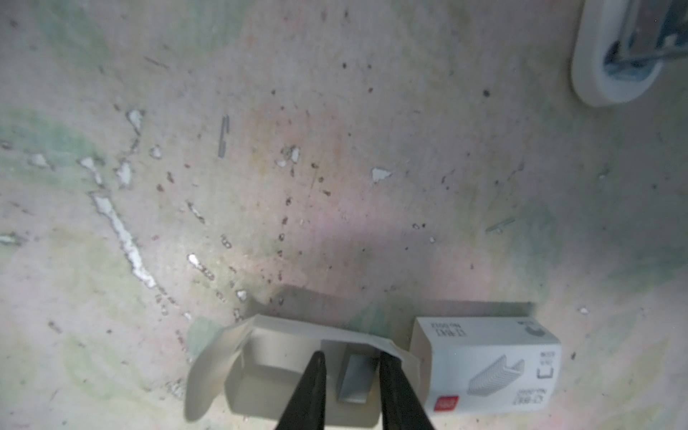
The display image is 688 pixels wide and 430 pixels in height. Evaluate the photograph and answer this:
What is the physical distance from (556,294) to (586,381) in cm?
5.4

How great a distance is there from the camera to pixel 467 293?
10.0 centimetres

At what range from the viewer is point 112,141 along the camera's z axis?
7.2 centimetres

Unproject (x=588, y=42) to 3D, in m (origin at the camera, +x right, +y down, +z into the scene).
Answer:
(0.077, -0.056, 0.079)

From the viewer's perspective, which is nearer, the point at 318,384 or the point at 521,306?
the point at 318,384

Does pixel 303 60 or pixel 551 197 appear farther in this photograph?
pixel 551 197

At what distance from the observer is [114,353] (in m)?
0.09

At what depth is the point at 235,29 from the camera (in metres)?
0.07

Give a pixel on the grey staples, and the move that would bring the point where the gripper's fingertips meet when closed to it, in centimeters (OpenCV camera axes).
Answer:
[355, 378], offset (0.3, 0.2, -0.6)

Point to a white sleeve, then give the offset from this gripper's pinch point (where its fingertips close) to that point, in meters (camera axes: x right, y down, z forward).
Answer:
[483,364], offset (0.049, -0.003, -0.007)

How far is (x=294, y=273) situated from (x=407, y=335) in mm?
53

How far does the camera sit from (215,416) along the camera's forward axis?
3.86 inches

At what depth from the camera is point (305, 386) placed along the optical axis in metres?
0.07

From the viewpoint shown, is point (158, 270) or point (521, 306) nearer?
point (158, 270)

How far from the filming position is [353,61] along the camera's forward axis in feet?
0.25

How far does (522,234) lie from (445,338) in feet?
0.17

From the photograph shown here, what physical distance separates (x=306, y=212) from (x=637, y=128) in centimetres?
13.0

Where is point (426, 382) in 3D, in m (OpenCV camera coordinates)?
(0.027, 0.052, 0.086)

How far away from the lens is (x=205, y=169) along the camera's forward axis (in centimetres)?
7.7

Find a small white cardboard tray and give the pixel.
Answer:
(238, 357)
